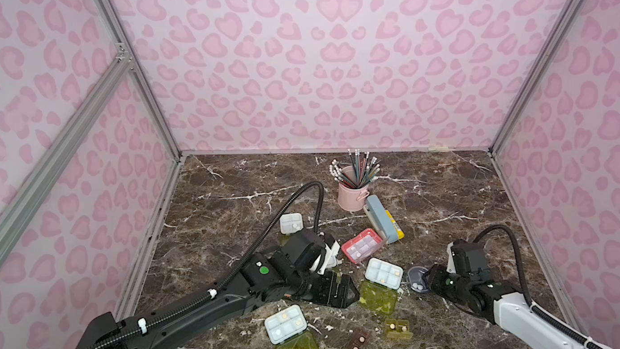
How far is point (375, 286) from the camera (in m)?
0.905
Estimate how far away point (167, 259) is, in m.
0.969
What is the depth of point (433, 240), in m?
1.002
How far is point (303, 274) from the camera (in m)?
0.644
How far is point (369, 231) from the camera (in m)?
1.003
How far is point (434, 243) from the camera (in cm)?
99.6
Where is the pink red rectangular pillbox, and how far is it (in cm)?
(365, 243), 98.5 cm
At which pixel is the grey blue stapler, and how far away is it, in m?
(374, 208), 1.002 m
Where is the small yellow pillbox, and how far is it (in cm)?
(398, 329), 81.9 cm
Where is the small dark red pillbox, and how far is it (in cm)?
(359, 340), 81.7 cm
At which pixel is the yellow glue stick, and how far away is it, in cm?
(401, 234), 99.0 cm
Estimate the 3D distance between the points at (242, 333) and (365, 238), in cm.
42.1
